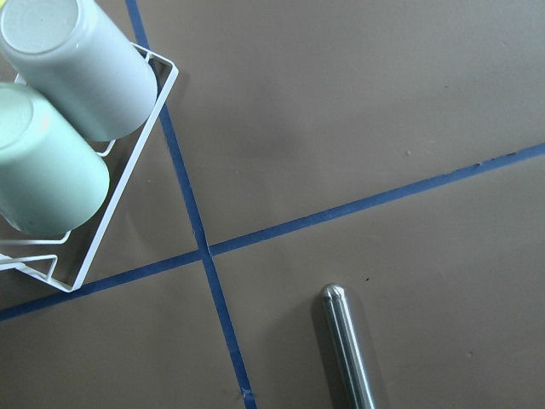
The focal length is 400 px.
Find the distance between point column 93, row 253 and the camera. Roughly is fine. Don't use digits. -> thirty-seven centimetres
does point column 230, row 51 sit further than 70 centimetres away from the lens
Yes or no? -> no
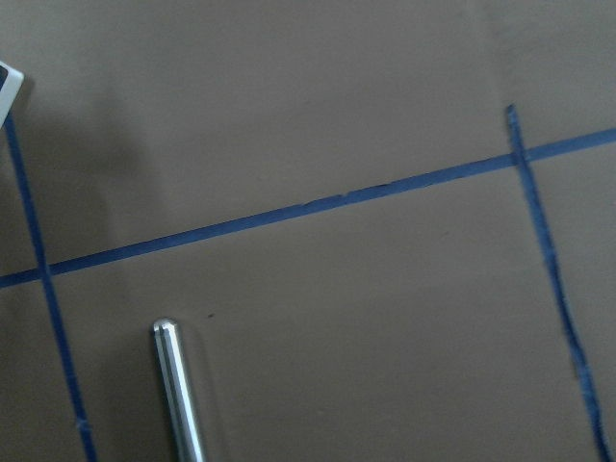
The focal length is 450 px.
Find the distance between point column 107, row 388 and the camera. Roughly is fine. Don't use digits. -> thirty-eight centimetres
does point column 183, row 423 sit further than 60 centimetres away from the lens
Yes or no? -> no
